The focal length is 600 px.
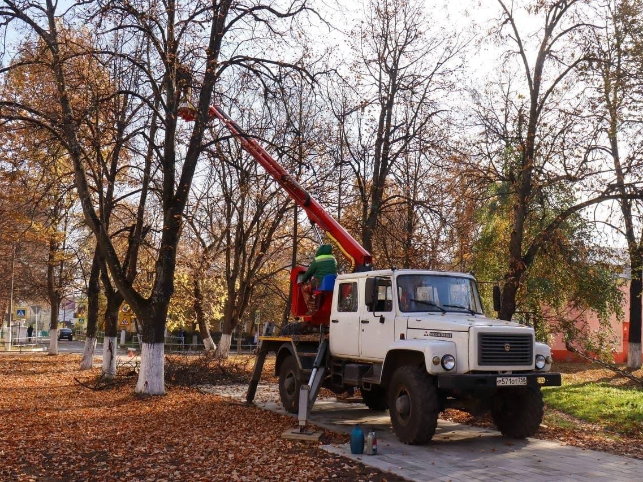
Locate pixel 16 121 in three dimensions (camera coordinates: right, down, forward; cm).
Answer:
(-818, -320, 1606)

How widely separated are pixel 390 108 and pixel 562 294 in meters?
8.86

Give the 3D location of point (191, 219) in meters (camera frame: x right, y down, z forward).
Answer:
(-3.47, -0.58, 16.12)

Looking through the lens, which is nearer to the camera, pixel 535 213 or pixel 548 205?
pixel 548 205

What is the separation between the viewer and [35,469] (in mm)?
7535

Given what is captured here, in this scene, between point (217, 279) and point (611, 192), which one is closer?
point (611, 192)

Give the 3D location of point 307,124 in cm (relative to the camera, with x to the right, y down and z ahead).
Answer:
(-48, -418, 2154)

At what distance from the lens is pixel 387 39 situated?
18017 millimetres

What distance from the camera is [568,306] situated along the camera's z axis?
23.7 meters

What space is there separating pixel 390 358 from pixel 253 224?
1453 centimetres

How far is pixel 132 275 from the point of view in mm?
17340

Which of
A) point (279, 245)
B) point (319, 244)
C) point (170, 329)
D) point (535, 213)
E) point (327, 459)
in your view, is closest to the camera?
point (327, 459)

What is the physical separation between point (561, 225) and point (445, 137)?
489 cm

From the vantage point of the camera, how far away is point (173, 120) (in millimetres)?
14174

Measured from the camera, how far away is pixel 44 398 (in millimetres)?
14019

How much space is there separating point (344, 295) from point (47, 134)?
9.18 m

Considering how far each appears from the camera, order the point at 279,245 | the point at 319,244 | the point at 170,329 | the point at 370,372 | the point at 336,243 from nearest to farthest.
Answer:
the point at 370,372 < the point at 336,243 < the point at 319,244 < the point at 279,245 < the point at 170,329

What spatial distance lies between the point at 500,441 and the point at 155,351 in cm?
793

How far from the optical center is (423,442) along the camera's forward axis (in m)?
8.75

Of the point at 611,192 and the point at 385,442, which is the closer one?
the point at 385,442

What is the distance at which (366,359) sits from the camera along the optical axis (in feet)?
33.7

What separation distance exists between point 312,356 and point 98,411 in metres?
4.38

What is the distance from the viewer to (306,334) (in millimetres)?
12013
